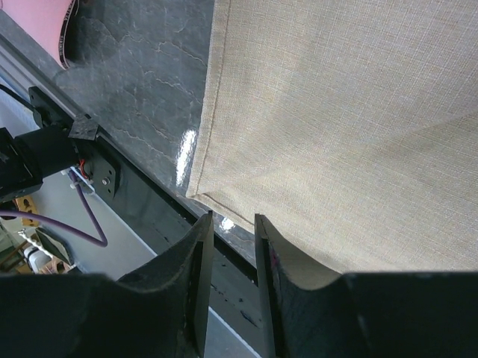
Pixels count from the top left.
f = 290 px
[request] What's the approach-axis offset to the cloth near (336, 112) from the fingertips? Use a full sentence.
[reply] The remaining forward travel before the fingers are even with the cloth near (336, 112) is 73 mm.
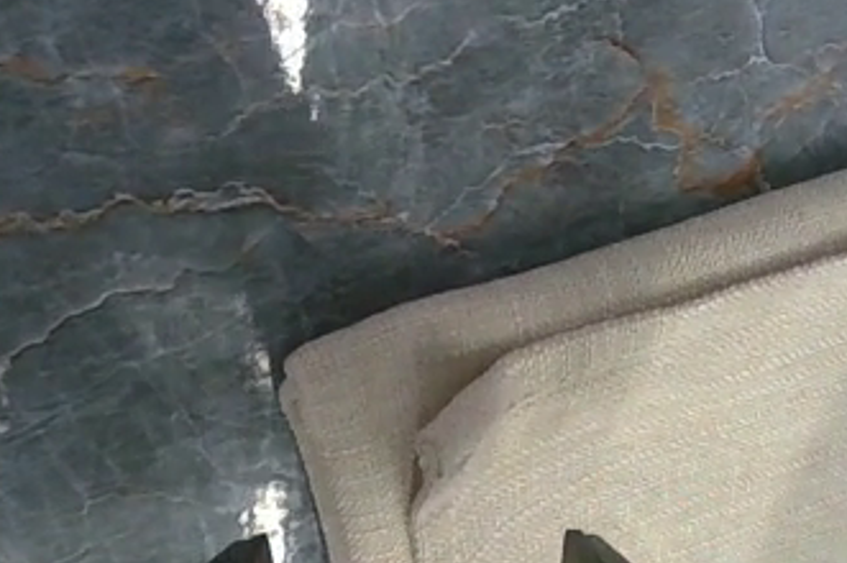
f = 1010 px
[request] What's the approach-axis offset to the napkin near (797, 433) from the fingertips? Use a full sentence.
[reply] The remaining forward travel before the fingers are even with the napkin near (797, 433) is 48 mm.
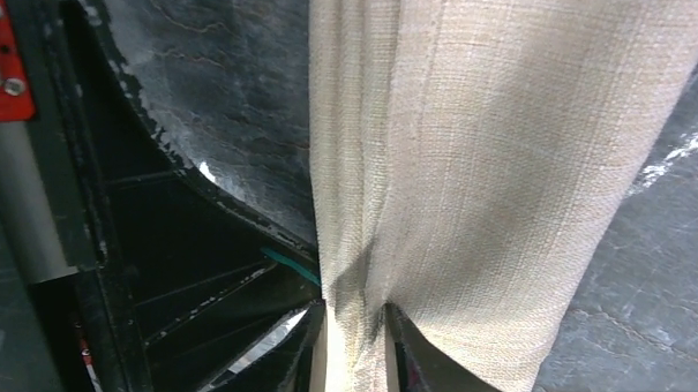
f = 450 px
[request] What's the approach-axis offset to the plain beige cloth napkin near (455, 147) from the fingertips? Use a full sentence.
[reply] The remaining forward travel before the fingers are even with the plain beige cloth napkin near (455, 147) is 23 mm.
